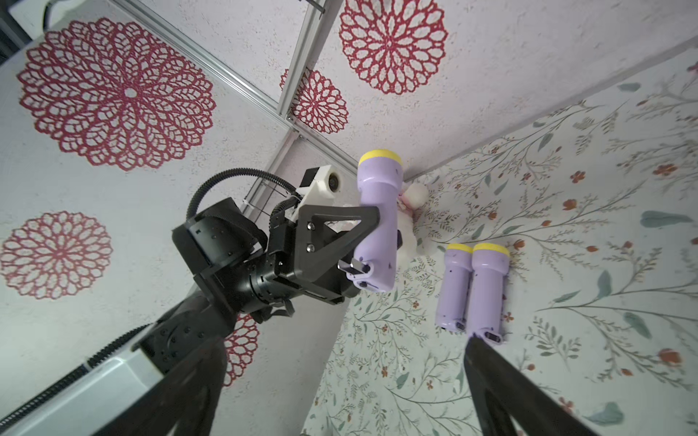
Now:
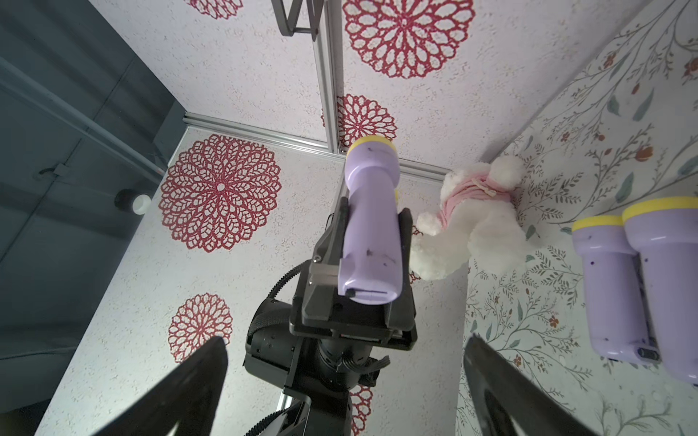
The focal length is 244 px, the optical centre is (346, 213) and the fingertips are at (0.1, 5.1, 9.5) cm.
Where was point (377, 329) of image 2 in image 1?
[331, 292]
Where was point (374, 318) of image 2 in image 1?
[332, 285]
